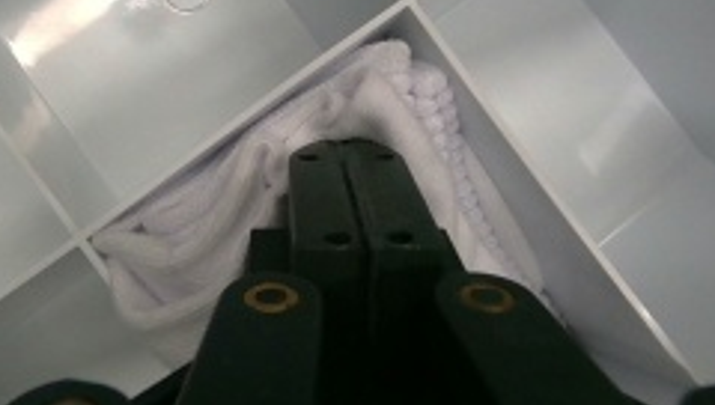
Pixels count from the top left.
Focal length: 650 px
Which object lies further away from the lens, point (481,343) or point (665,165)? Point (665,165).
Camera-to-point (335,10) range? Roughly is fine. About 20 cm.
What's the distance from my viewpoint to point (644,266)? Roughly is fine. About 25 cm.
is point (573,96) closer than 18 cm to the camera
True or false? False.
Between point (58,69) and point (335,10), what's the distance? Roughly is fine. About 10 cm.
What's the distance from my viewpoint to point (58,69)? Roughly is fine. About 21 cm.
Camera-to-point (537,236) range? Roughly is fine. About 19 cm.
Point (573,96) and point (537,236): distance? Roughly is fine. About 9 cm.
